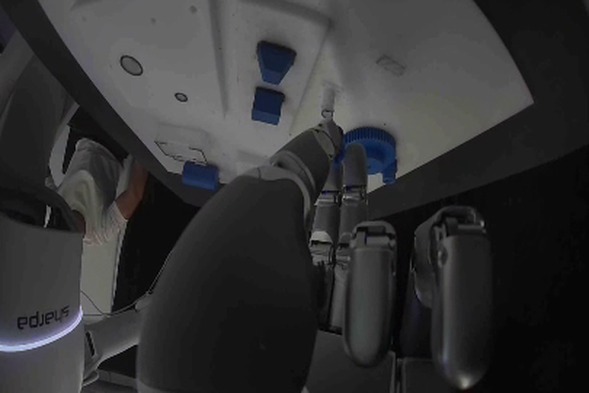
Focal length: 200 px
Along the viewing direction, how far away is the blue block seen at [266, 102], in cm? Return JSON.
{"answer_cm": 13.2}
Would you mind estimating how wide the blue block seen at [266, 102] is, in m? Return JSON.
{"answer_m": 0.021}
